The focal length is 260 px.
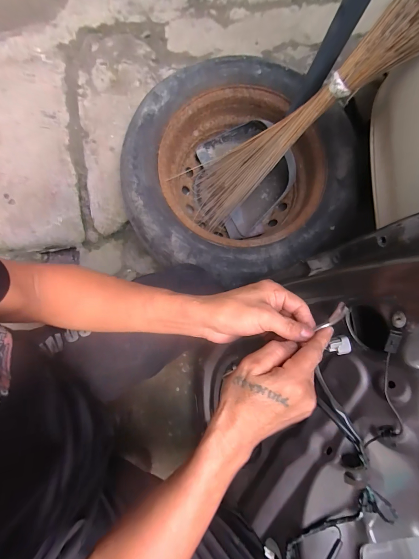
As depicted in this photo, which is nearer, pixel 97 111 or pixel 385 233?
pixel 385 233

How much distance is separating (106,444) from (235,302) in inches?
16.01

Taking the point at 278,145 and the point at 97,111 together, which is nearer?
the point at 278,145

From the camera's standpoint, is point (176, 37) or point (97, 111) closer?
point (97, 111)

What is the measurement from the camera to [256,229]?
0.735 m

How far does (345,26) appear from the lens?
405mm

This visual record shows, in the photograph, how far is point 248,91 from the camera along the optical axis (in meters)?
0.694

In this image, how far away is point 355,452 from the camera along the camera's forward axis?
333 mm

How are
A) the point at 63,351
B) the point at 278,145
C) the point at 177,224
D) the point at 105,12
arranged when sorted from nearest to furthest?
the point at 63,351 → the point at 278,145 → the point at 177,224 → the point at 105,12

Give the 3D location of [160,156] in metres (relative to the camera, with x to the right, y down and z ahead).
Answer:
(-0.117, -0.294, 0.647)

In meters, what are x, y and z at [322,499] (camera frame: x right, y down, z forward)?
(0.155, 0.302, 0.352)

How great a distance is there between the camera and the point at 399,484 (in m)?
0.319

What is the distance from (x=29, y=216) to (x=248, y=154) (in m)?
0.643

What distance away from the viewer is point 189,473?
0.256m

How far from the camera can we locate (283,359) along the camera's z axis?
27.3 centimetres

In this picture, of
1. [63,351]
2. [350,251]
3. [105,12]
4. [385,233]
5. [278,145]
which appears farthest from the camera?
[105,12]

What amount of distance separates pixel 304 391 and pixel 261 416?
0.048 metres

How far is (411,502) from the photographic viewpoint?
12.47 inches

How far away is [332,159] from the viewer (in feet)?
2.239

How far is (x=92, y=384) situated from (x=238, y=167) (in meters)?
0.539

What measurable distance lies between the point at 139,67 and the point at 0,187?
562mm

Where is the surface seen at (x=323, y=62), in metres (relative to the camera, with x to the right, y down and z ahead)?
(0.188, -0.356, 0.455)

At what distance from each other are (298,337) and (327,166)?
0.558m
